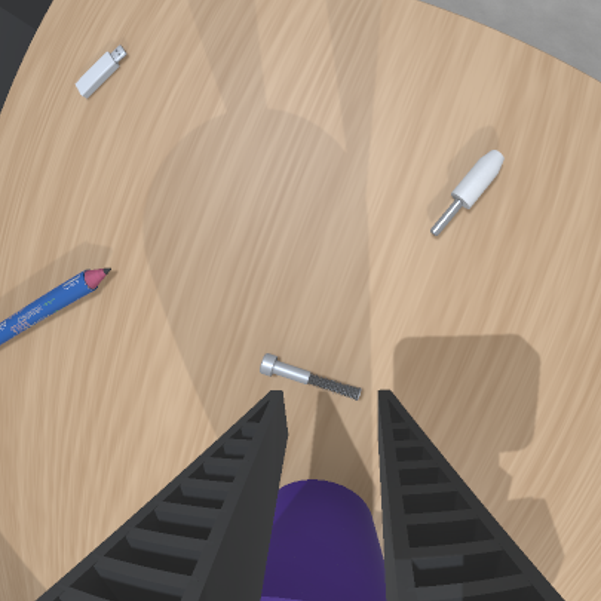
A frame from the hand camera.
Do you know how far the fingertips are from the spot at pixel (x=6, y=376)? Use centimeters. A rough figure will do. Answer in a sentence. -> The spot at pixel (x=6, y=376) sits 21 cm from the gripper's fingertips.
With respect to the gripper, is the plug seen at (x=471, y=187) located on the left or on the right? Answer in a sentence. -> To reach the plug seen at (x=471, y=187), the hand has to go right.
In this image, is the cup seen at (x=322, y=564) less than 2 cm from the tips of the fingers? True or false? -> False
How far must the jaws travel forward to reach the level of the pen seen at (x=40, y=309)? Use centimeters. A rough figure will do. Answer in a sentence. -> Looking down the gripper's axis, the fingertips are behind the pen seen at (x=40, y=309) by 5 cm.
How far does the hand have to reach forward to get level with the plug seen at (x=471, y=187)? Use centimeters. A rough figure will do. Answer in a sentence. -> Ignoring sideways offset, the plug seen at (x=471, y=187) is ahead of the fingertips along the gripper's pointing direction by 5 cm.
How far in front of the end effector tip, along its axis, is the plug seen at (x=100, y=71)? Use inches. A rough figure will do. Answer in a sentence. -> Along the gripper's pointing direction, the plug seen at (x=100, y=71) lies ahead of the fingertips by 3 in.
